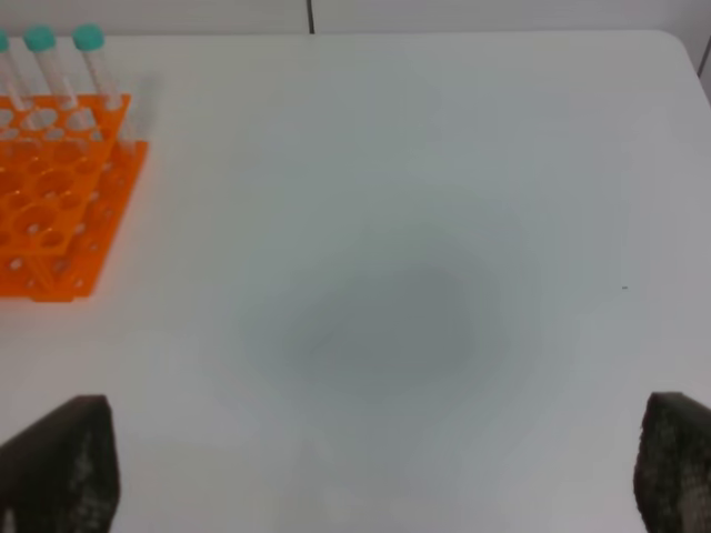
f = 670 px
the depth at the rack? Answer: 48.7 centimetres
